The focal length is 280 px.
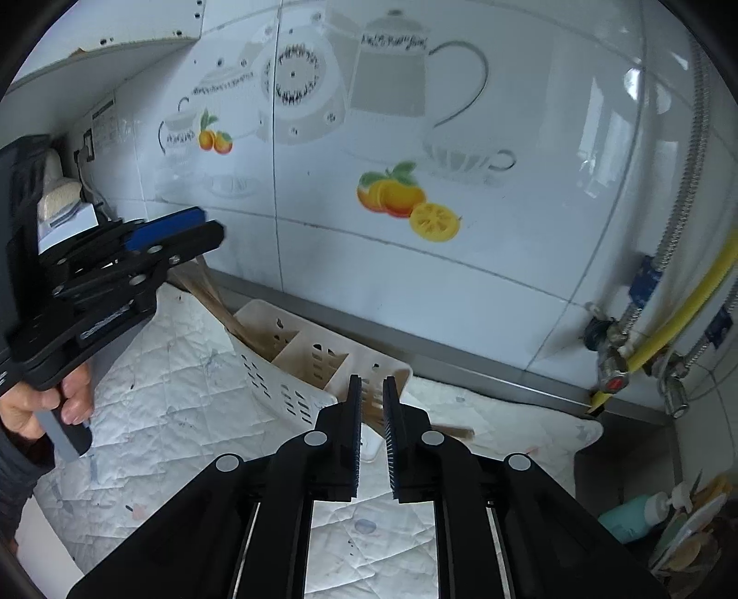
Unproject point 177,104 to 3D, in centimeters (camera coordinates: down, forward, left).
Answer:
(-27.8, 23.4, 25.5)

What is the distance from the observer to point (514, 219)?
0.697ft

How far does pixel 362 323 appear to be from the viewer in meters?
0.348

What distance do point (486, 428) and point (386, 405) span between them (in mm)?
301

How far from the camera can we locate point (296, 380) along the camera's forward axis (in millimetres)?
244

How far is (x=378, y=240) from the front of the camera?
0.278 meters

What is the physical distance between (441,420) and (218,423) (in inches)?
11.95

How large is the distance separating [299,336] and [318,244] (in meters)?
0.103

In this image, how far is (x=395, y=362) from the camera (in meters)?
0.271

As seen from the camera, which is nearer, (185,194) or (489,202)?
(489,202)

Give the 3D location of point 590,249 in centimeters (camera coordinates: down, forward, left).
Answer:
(-5.8, 19.5, -20.1)

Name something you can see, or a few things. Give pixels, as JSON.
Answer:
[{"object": "white appliance", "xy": [69, 221]}, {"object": "caddy", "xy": [295, 369]}, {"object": "teal bottle", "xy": [632, 516]}]

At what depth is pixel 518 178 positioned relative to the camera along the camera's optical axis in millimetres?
190

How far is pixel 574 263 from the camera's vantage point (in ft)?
0.689

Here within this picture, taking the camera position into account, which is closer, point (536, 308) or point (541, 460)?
point (536, 308)

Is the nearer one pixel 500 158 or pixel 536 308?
pixel 500 158

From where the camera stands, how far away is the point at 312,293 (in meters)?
0.358

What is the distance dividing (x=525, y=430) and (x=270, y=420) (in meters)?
0.342
